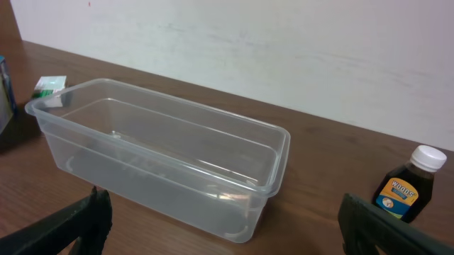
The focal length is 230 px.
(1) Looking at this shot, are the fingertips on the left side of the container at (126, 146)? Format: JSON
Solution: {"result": false}
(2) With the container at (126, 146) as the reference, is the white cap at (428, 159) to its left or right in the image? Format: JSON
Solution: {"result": "right"}
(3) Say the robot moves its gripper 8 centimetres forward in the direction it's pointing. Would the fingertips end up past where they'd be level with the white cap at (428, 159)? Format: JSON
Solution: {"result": false}
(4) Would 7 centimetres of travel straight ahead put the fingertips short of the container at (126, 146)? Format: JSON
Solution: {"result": true}
